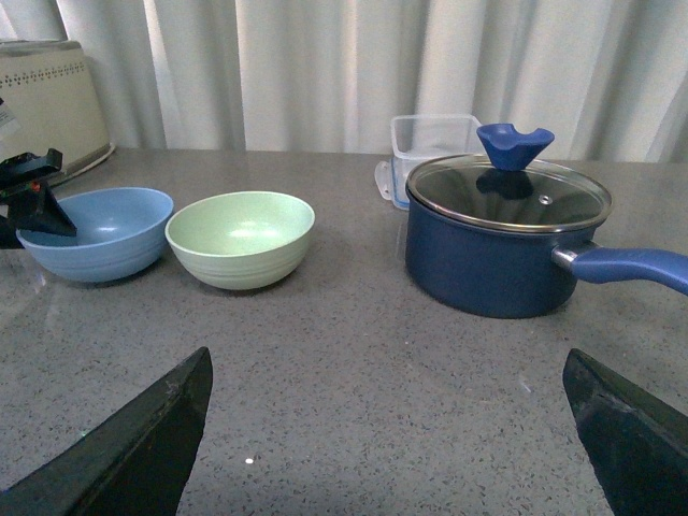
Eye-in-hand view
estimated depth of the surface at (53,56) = 23.7 inches
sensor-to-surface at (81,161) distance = 26.5 inches
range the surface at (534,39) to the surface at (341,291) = 21.3 inches
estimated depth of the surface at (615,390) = 3.3 inches
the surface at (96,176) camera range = 26.1 inches
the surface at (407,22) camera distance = 26.1 inches
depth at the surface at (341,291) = 15.5 inches
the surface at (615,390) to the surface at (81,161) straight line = 30.6 inches
